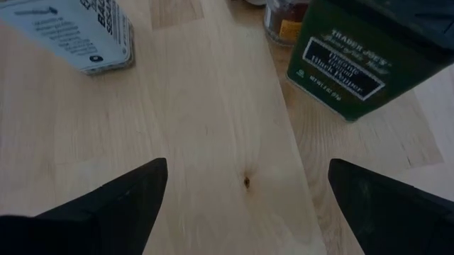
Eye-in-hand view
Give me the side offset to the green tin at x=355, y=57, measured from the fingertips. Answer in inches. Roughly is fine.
right: 2
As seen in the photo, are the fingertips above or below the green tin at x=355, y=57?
below
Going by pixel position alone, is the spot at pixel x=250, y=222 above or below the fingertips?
below
